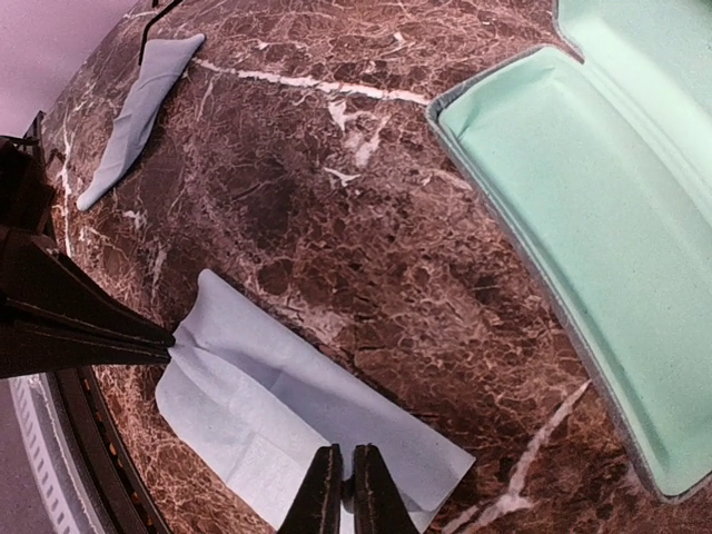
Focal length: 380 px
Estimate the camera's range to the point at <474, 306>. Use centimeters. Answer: 12.4
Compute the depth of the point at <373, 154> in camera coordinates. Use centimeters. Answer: 15.7
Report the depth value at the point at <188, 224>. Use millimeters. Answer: 189
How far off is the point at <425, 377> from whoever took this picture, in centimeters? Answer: 12.4
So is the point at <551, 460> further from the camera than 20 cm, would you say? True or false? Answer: False.
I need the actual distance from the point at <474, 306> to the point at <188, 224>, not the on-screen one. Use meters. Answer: 0.147
